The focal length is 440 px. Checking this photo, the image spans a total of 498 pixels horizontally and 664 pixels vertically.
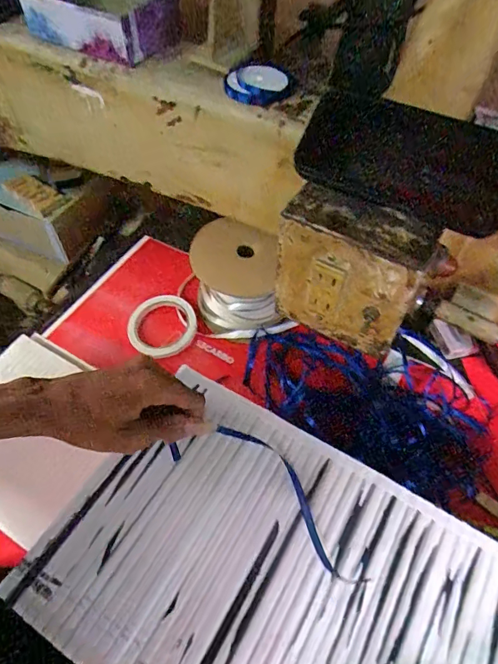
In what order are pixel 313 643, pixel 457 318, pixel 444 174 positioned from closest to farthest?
pixel 313 643 < pixel 444 174 < pixel 457 318

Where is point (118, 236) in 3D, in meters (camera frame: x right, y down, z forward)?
(-0.270, -0.198, 0.914)

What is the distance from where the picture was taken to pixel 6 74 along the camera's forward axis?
531 millimetres

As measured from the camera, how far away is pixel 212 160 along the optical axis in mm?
505

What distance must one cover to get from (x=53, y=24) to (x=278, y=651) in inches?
24.83

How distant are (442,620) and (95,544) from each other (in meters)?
0.27

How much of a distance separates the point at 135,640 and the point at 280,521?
13.2 centimetres

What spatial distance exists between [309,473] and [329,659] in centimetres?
12.8

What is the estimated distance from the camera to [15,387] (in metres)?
0.33

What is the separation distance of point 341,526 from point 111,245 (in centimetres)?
77.0

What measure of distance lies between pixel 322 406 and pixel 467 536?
0.27 metres

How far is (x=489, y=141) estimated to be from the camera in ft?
1.13

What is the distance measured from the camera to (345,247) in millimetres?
345

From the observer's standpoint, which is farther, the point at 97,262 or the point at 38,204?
the point at 97,262

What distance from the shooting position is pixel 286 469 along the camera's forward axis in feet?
1.25

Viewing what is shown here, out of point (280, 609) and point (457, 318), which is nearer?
point (280, 609)

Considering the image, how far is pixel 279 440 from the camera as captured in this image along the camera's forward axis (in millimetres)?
391

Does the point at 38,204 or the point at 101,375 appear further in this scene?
the point at 38,204

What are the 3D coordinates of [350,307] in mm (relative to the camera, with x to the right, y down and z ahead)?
(90, -22, 394)

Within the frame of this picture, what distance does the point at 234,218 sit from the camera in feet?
1.80

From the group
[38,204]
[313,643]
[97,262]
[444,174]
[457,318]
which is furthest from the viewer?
[97,262]

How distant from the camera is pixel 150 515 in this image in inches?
14.29

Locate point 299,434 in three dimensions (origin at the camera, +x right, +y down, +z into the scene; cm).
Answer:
(4.5, 9.1, 39.4)
